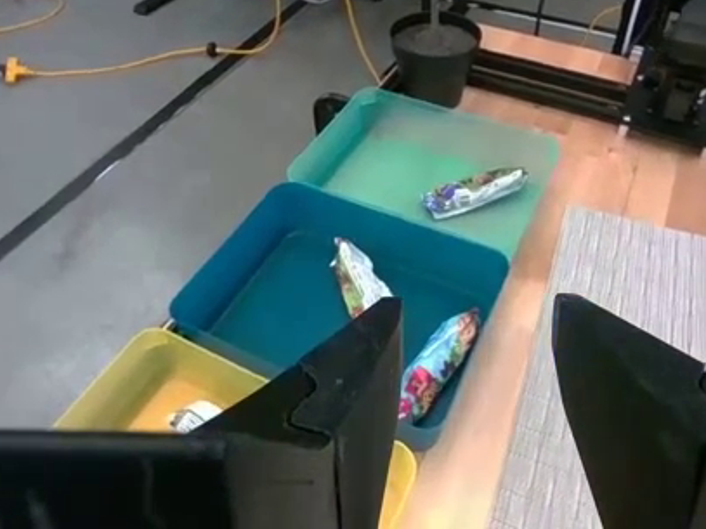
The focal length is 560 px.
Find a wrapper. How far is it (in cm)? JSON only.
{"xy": [467, 193], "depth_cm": 64.0}
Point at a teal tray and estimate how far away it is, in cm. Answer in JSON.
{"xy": [398, 146], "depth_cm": 72.5}
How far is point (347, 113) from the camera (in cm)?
68.1
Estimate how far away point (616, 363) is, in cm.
7.6
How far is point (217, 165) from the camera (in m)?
2.009
